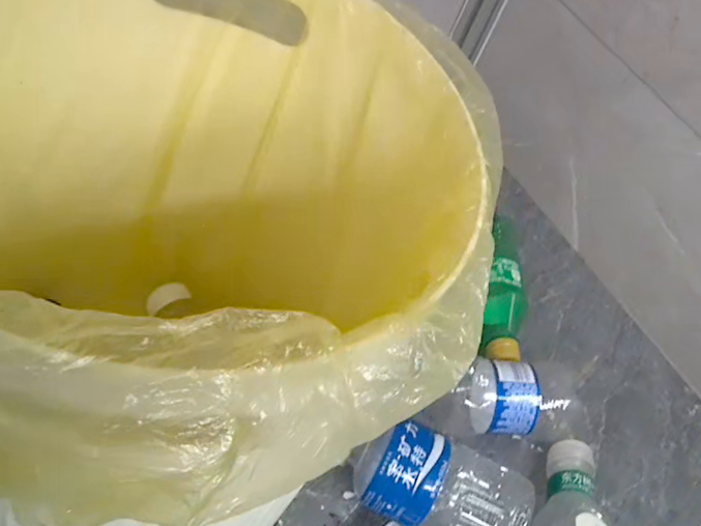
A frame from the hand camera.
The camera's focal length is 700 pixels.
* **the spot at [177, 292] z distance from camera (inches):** 22.4
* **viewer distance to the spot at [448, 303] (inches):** 10.8
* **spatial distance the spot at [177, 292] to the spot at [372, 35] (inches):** 10.2
